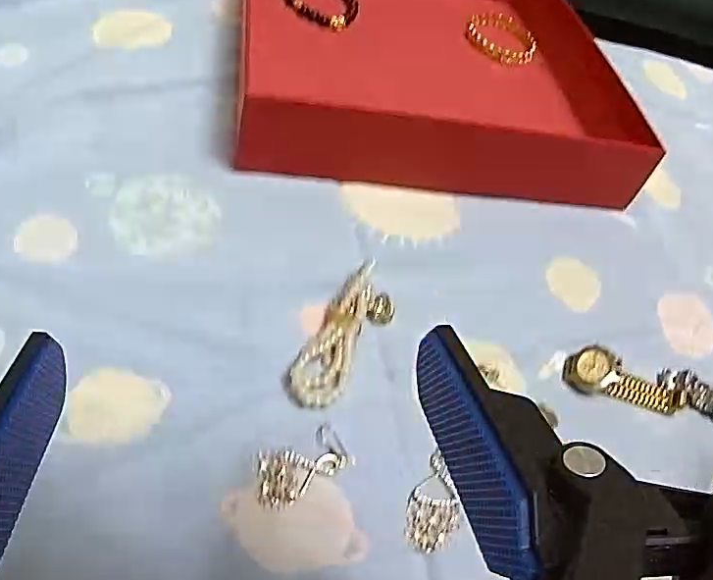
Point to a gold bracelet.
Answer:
(501, 36)

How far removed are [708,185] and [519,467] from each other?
1.327 feet

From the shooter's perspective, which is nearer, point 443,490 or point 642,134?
point 443,490

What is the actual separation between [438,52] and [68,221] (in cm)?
27.7

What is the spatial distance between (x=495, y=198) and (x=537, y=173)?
1.11 inches

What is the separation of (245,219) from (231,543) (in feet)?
0.48

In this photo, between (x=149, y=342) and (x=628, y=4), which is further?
(x=628, y=4)

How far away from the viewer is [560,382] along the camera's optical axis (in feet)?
0.88

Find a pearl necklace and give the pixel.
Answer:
[331,348]

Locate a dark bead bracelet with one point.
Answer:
(322, 0)

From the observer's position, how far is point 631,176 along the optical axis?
32.2 centimetres

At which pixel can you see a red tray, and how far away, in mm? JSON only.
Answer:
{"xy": [437, 142], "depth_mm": 286}

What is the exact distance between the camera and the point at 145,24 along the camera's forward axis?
34.3cm

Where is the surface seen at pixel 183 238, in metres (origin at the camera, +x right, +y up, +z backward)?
(-0.076, 0.022, -0.261)

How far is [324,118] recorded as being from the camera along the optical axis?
0.27m

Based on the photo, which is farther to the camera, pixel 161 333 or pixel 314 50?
pixel 314 50

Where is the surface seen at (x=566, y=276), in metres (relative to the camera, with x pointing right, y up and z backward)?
(0.110, 0.004, -0.307)

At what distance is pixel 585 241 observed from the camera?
32.6 centimetres

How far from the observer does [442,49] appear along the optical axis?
1.329 ft

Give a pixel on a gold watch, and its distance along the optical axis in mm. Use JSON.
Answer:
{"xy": [619, 380], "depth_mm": 275}

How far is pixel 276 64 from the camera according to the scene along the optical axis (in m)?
0.35

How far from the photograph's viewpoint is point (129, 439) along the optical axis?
0.20 m
